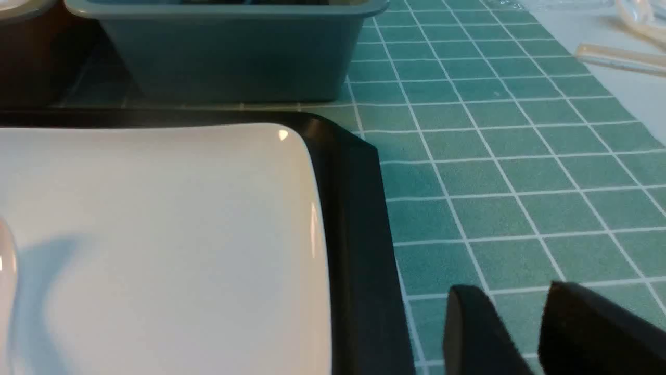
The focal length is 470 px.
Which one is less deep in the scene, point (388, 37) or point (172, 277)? point (172, 277)
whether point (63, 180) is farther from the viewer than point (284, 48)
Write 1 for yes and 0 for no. 0
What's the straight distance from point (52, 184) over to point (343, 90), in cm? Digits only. 24.0
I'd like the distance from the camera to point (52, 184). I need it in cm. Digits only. 29.2
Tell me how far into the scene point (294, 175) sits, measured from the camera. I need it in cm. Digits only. 31.1
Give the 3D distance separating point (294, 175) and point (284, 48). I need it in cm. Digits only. 10.7
